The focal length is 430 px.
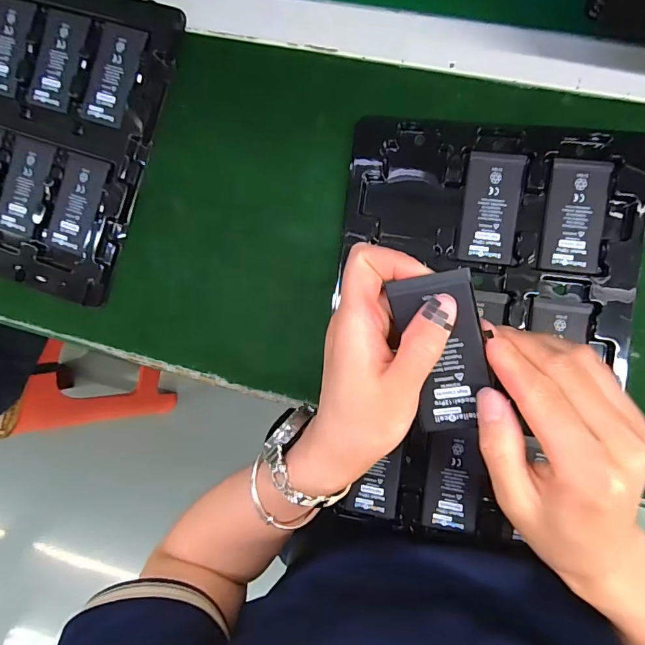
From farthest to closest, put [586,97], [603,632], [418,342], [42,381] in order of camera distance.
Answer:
[42,381], [586,97], [603,632], [418,342]

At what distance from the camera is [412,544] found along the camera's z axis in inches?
13.98

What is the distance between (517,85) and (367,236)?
16.8 cm

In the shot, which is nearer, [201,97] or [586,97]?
[586,97]

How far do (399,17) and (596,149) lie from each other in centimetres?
18.9

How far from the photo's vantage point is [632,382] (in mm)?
312

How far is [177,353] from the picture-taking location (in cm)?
39.7

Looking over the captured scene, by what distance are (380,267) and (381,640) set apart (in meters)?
0.200

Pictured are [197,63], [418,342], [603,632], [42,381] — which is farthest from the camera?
[42,381]

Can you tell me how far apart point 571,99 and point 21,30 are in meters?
0.499

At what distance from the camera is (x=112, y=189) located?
0.403m

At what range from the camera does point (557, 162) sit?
0.312 metres

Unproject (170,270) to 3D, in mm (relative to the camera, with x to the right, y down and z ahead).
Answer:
(-135, -48, 396)

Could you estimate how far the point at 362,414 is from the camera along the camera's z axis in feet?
0.726

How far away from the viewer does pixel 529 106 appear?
0.324m

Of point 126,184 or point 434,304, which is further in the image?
point 126,184

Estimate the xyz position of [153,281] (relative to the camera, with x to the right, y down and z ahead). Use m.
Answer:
(-0.151, -0.038, 0.399)

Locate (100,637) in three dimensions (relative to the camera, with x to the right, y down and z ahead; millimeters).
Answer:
(-131, 188, 271)

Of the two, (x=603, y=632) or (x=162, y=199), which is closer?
(x=603, y=632)

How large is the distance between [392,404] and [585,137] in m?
0.260

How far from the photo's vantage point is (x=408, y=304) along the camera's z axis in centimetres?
21.9

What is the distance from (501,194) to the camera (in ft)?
1.063

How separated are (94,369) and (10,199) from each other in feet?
3.463
